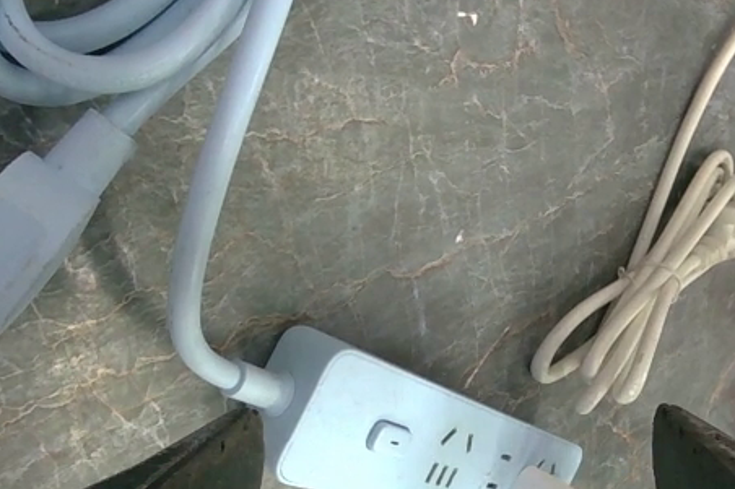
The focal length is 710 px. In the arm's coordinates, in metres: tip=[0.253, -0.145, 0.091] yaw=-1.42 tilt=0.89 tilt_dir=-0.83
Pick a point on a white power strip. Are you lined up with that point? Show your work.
White power strip: at (382, 439)
Spot straight below the gripper: (246, 308)
Offset right in the picture ~ 0.024 m
Offset up in the picture ~ -0.043 m
Picture right, in the arm's axes = (cos(yaw), sin(yaw)) = (cos(-1.42), sin(-1.42)) = (0.150, -0.989)
Picture up, in the arm's axes = (-sin(yaw), cos(yaw)) = (0.989, 0.150)
Move = offset right * picture right + offset up * picture up = 0.024 * (0.150, -0.989) + (-0.043) * (0.989, 0.150) = (-0.039, -0.030) m
New position = tip + move = (0.253, -0.145) + (-0.039, -0.030) = (0.214, -0.175) m
Length of the move = sqrt((-0.039)**2 + (-0.030)**2) = 0.049 m
Lined up (within 0.02 m)? 0.049 >= 0.02, so no
